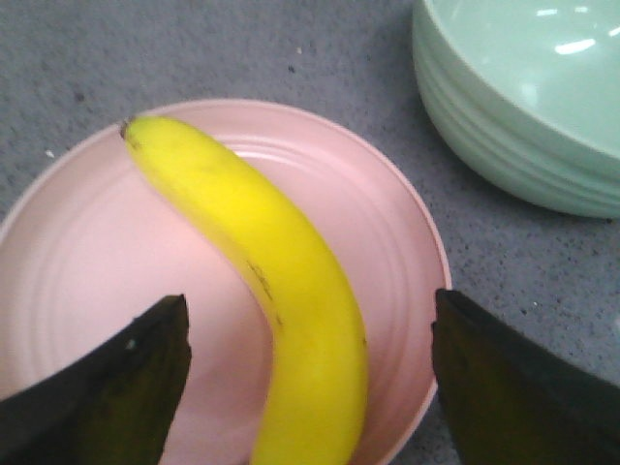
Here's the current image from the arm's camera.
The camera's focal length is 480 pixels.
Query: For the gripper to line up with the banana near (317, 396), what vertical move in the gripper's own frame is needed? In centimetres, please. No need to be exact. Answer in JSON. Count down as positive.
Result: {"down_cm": 4}
